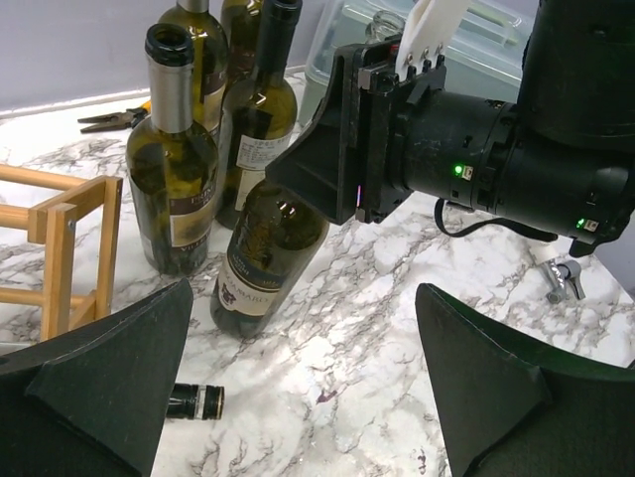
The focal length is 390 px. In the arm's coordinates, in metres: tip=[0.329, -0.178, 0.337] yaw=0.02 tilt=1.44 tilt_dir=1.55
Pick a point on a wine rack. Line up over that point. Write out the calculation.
Wine rack: at (68, 243)
Where the gripper would land: (228, 416)
Offset right in the image ≈ -0.121 m
Offset up in the image ≈ 0.058 m
Image right, in the arm's axes = (cos(yaw), sin(yaw)) = (cos(0.02), sin(0.02)) = (1.000, 0.020)
Image up, in the arm's axes = (-sin(yaw), cos(yaw)) = (-0.020, 1.000)
Move = offset right × image right + offset up × image up = -0.121 × (1.000, 0.020) + 0.058 × (-0.020, 1.000) = (-0.122, 0.056) m
Goal = tip + move = (0.329, -0.178) + (-0.122, 0.056) = (0.207, -0.122) m
Distance to move = √((-0.122)² + 0.056²) = 0.134 m
Lined up before the move (within 0.02 m)? 0.134 ≥ 0.02, so no
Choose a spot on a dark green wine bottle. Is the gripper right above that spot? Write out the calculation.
Dark green wine bottle: at (265, 249)
Where the gripper would land: (228, 416)
Offset right in the image ≈ 0.001 m
Offset up in the image ≈ 0.099 m
Image right, in the arm's axes = (cos(yaw), sin(yaw)) = (cos(0.02), sin(0.02)) = (1.000, 0.020)
Image up, in the arm's axes = (-sin(yaw), cos(yaw)) = (-0.020, 1.000)
Move = offset right × image right + offset up × image up = 0.001 × (1.000, 0.020) + 0.099 × (-0.020, 1.000) = (-0.001, 0.099) m
Goal = tip + move = (0.329, -0.178) + (-0.001, 0.099) = (0.328, -0.079) m
Distance to move = √((-0.001)² + 0.099²) = 0.099 m
Lined up (within 0.02 m)? 0.099 ≥ 0.02, so no
